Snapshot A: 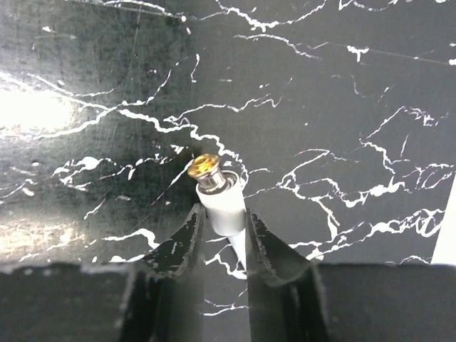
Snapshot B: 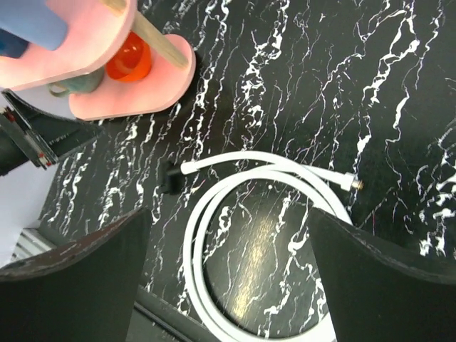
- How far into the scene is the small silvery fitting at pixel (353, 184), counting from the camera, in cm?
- 39.5 cm
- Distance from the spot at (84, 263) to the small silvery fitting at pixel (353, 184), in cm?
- 38.1 cm
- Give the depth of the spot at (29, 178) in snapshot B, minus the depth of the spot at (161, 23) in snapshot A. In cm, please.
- 61.1 cm
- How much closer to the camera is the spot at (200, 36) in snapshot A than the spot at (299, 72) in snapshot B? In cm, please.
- 35.2 cm
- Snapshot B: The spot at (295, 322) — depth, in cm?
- 40.2 cm
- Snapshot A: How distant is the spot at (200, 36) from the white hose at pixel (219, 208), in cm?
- 8.3 cm
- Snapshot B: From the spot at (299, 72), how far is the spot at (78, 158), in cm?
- 57.8 cm
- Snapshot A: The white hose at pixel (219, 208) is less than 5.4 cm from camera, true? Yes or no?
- no
